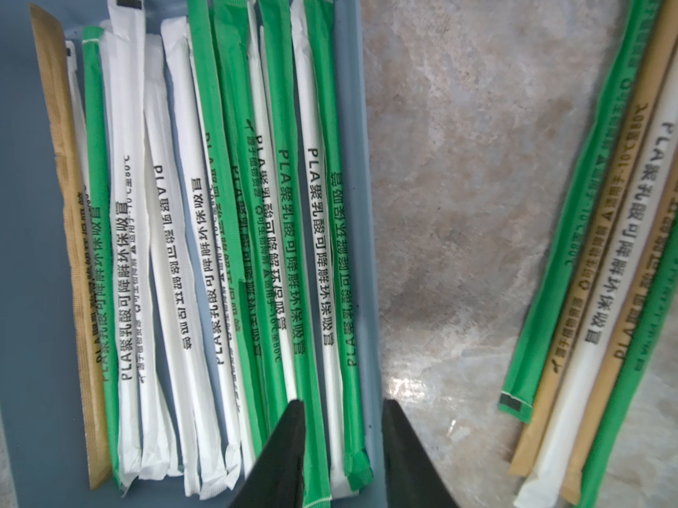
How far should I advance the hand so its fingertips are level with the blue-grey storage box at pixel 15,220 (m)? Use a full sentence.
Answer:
The blue-grey storage box at pixel 15,220 lies ahead of the gripper tips, along the gripper axis, by 0.075m.
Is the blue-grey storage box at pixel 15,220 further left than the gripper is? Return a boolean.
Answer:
true
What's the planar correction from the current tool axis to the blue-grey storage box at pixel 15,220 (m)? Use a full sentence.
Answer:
To center the blue-grey storage box at pixel 15,220 on the tool axis, the gripper moves 0.176m left and 0.035m up.
